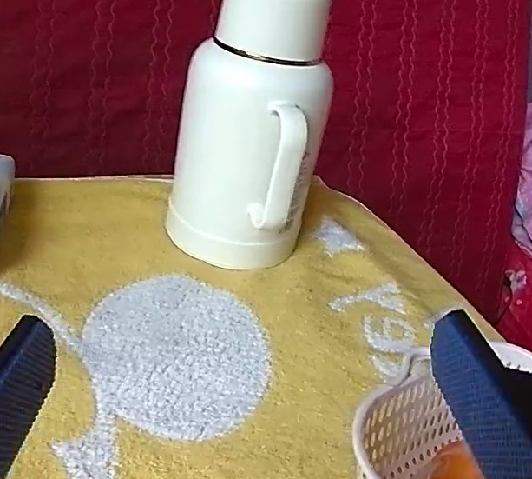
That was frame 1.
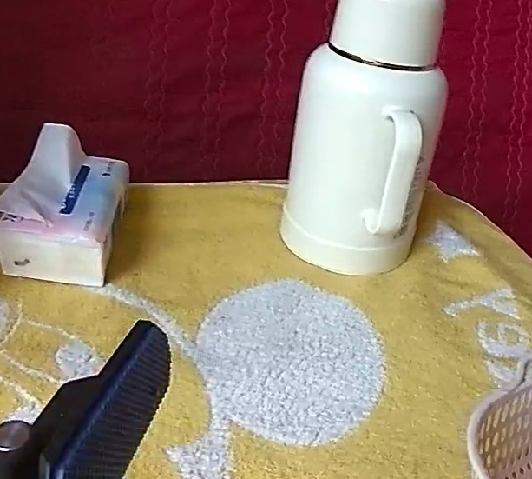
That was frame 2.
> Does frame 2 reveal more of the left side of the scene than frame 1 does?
yes
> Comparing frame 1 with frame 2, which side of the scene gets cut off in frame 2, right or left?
right
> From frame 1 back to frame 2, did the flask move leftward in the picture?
no
